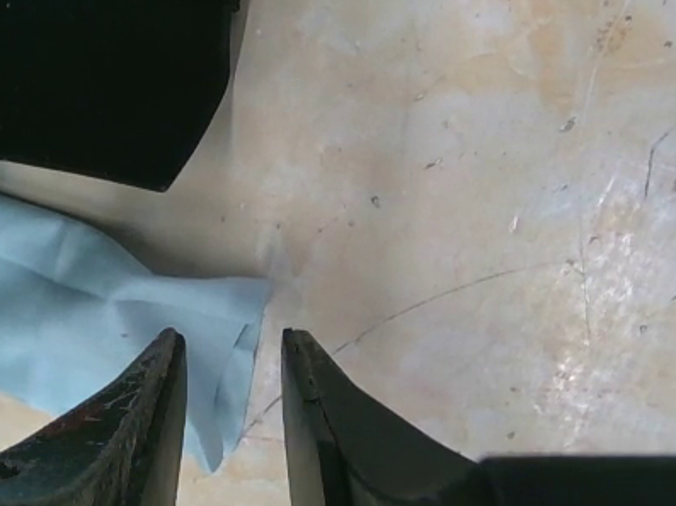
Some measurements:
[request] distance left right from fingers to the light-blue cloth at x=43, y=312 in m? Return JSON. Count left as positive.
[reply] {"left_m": 0.059}
